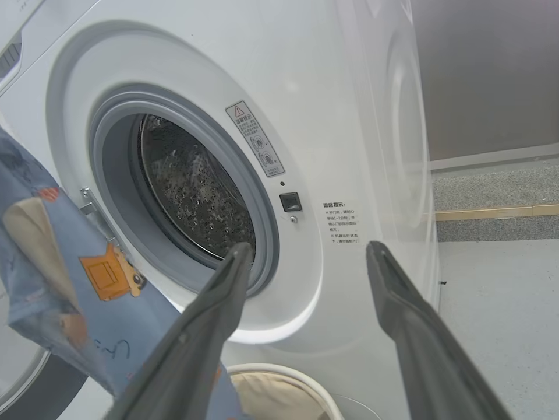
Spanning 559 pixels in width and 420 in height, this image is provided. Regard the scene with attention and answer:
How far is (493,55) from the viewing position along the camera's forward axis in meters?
0.859

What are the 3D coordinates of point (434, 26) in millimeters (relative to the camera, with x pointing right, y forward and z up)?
(517, 892, 616)

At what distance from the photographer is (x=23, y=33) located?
39.6 centimetres

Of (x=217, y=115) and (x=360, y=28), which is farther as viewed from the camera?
(x=217, y=115)

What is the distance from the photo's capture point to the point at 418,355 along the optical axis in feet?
0.212

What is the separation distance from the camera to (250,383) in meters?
0.481

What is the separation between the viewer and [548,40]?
77.9cm

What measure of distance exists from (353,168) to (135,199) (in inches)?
16.66

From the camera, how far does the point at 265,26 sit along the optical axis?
227mm

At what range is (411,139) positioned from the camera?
41.6 centimetres

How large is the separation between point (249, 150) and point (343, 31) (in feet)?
0.492

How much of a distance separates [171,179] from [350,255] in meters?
0.414

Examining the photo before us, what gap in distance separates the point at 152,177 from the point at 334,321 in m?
0.414

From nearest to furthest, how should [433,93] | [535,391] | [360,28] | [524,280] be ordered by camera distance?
[360,28] < [535,391] < [524,280] < [433,93]

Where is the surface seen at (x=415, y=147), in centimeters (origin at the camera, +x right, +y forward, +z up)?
(21.8, 44.1, 10.0)

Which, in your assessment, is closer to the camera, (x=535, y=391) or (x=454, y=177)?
(x=535, y=391)

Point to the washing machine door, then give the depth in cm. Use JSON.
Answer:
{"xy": [48, 387], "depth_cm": 45.9}

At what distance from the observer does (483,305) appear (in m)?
0.650
